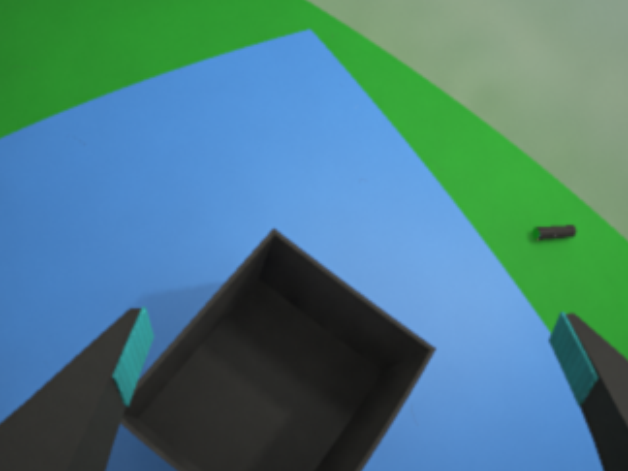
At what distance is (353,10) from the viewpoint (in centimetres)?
62.7

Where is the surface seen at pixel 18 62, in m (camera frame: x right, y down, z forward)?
(-0.240, -0.133, 0.303)

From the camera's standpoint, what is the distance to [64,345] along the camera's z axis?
0.772 feet

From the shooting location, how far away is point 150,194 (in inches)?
11.28

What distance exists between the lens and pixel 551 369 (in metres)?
0.299

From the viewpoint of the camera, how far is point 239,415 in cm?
24.2

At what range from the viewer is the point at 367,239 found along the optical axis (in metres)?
0.310

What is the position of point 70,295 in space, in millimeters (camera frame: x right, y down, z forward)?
(-143, 38, 248)

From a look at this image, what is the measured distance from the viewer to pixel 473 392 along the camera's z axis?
28.0 cm

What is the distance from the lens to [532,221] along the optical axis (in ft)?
1.155
